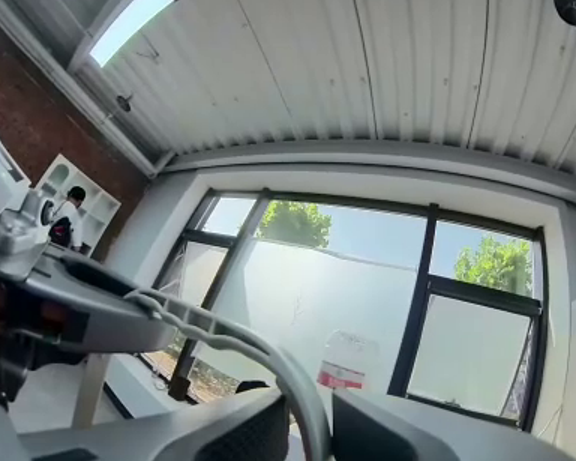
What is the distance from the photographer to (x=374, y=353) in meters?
0.80

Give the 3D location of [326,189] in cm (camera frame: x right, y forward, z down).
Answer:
(35.2, 212.3, -38.6)

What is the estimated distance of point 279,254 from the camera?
2.05 meters

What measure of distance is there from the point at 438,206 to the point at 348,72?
3.997ft

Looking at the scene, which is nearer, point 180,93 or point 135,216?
point 180,93

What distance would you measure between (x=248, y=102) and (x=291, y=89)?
474mm

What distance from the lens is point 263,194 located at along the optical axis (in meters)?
2.51

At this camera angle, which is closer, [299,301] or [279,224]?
[299,301]

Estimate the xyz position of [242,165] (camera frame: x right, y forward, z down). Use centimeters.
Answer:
(-49.5, 247.6, -70.2)

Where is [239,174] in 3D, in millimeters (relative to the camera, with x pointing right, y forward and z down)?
(-528, 2485, -607)

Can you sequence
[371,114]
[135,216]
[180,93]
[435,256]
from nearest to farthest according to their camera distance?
[435,256]
[371,114]
[180,93]
[135,216]

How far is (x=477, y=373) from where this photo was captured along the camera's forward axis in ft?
3.01

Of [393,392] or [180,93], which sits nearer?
[393,392]

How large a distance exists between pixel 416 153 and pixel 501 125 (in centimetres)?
65.5

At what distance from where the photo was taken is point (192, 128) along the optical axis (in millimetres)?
2577

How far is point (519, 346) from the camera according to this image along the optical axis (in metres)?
0.88

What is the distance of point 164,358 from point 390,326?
6.879 feet

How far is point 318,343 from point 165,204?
2480mm

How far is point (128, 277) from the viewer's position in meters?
2.30

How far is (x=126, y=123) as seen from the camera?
2.90 metres

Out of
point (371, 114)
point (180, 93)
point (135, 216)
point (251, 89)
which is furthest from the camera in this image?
point (135, 216)

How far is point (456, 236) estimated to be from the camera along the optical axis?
1.49m

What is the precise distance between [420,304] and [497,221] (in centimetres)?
99.1
